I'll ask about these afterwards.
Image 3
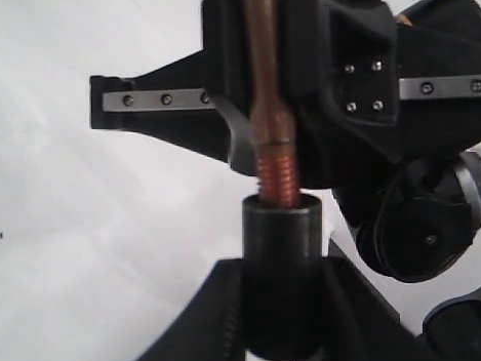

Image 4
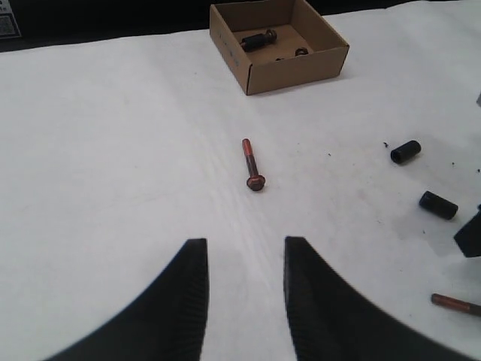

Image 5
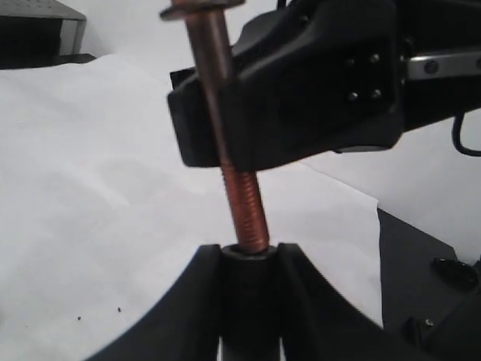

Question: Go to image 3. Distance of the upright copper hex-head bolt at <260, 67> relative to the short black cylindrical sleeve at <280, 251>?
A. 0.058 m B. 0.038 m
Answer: B.

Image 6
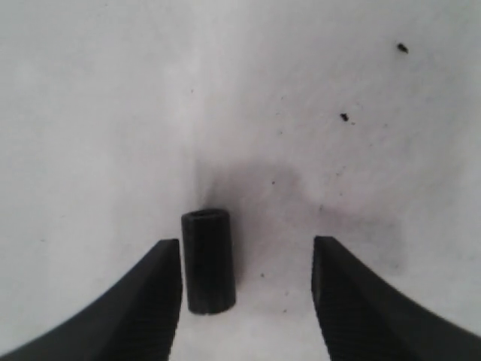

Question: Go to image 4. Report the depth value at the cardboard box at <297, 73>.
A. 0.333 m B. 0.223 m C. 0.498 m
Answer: C.

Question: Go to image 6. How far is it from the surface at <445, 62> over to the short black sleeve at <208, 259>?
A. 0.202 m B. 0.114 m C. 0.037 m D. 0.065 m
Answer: B.

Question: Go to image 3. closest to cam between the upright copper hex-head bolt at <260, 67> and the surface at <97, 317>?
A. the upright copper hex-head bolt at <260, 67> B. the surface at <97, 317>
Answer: A.

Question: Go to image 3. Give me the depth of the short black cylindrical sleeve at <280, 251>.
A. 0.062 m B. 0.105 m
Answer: B.

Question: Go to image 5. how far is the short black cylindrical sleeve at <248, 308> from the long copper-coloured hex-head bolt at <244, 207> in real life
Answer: 0.027 m

